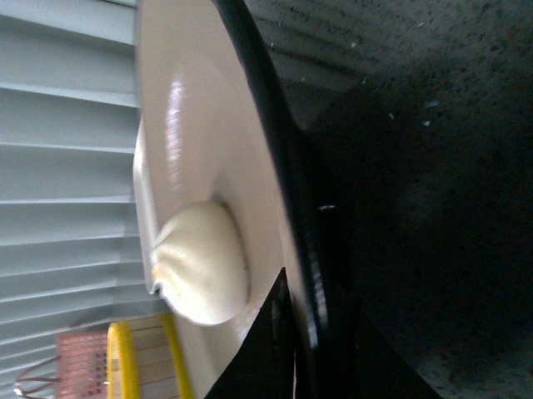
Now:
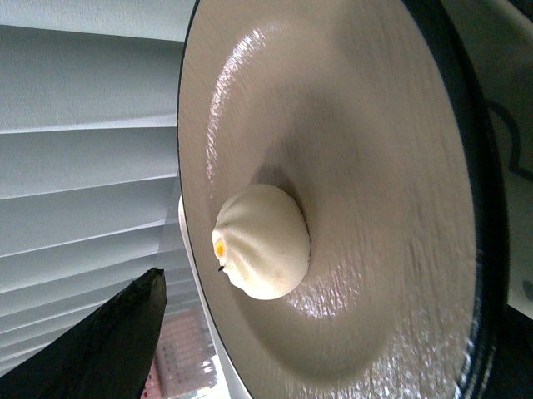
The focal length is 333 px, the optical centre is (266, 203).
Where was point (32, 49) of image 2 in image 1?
[56, 40]
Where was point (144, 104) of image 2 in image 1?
[119, 83]
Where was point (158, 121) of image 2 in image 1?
[128, 99]
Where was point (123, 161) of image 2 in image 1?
[103, 131]
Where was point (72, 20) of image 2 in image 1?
[80, 22]
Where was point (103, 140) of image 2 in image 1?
[91, 113]
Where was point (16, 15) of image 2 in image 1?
[51, 16]
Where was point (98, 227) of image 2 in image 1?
[80, 191]
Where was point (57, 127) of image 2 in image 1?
[61, 89]
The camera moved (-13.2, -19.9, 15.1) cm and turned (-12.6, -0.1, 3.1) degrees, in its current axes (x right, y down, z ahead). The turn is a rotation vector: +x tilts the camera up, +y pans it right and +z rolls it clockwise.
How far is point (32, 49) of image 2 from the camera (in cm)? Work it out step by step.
Same point in image 1: (56, 40)
Lens distortion: small
With the camera's turn undone = (56, 40) rotated by (12.6, 0.1, -3.1) degrees = (14, -49)
Parallax in y = -49 - 49 = -98 px
Pixels from centre = -49 - 203 = -252 px
Depth = (focal length × move down - pixels from centre × move ahead) / parallax = (333 × (-19.9) - (-252) × 15.1) / (-98) = (-6626.7 - (-3805.2)) / (-98) = -2821.5 / (-98) = 28.8 cm
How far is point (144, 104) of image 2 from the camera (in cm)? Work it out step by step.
Same point in image 1: (119, 83)
Lens distortion: small
With the camera's turn undone = (119, 83) rotated by (12.6, 0.1, -3.1) degrees = (94, 1)
Parallax in y = 1 - 104 = -103 px
Pixels from centre = 1 - 203 = -202 px
Depth = (focal length × move down - pixels from centre × move ahead) / parallax = (333 × (-19.9) - (-202) × 15.1) / (-103) = (-6626.7 - (-3050.2)) / (-103) = -3576.5 / (-103) = 34.7 cm
